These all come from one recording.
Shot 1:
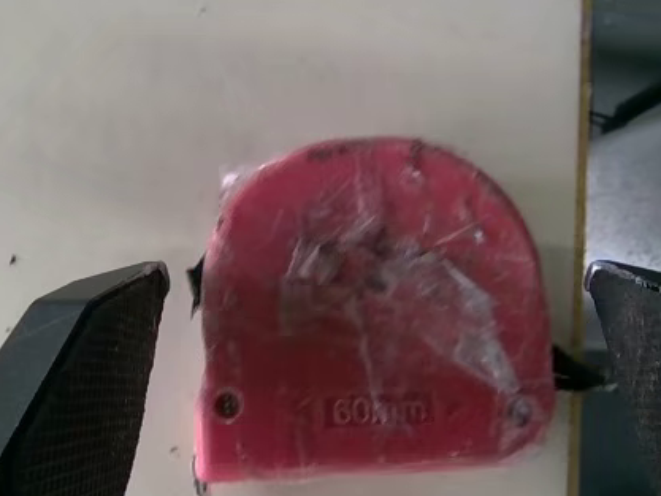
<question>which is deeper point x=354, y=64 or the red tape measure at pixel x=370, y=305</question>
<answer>point x=354, y=64</answer>
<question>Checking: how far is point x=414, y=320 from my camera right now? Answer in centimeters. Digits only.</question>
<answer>9.6</answer>
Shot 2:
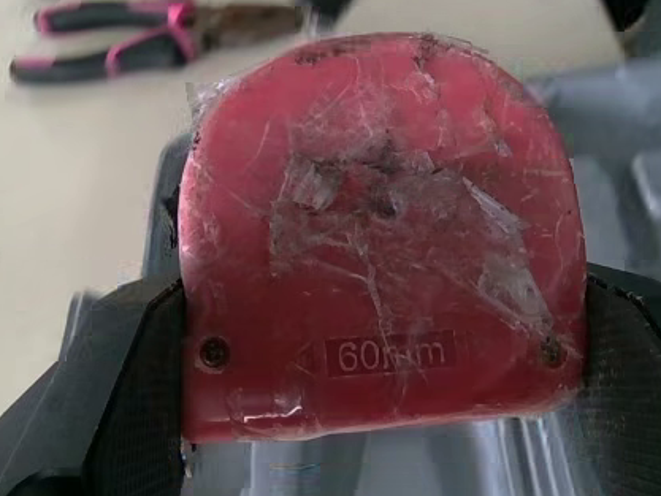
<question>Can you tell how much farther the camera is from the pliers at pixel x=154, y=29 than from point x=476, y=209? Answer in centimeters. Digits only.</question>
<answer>24.1</answer>
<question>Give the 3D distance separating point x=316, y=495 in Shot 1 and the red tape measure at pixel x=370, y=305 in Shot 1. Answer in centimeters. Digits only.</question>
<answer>3.7</answer>
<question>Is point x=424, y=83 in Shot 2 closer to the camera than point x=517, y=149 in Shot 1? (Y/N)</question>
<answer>Y.</answer>
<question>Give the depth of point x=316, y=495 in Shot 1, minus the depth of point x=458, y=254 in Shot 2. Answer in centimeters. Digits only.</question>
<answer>2.1</answer>
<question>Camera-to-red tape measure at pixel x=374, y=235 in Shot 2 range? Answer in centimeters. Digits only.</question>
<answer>8.8</answer>
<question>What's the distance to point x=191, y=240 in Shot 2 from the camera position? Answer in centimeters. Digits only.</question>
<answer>8.8</answer>
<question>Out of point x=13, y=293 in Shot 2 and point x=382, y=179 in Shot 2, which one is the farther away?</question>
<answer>point x=13, y=293 in Shot 2</answer>
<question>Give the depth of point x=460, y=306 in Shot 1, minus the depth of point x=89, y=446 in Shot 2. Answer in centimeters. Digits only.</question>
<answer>3.7</answer>
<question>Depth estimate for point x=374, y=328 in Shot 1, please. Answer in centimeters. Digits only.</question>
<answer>9.6</answer>
